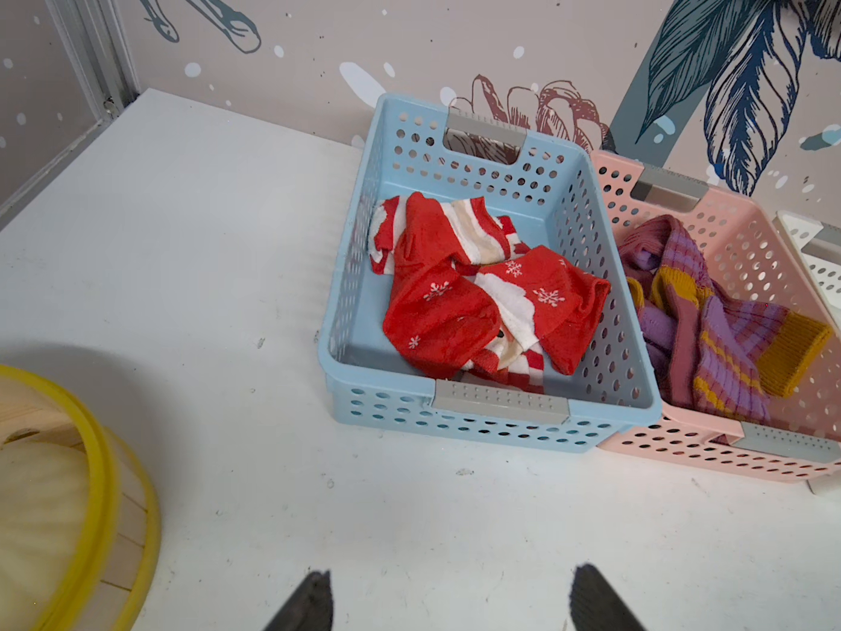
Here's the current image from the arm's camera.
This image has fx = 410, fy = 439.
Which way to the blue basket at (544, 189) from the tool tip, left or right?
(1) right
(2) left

1

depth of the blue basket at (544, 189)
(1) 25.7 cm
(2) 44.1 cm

2

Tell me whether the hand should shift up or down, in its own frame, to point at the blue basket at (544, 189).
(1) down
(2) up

2

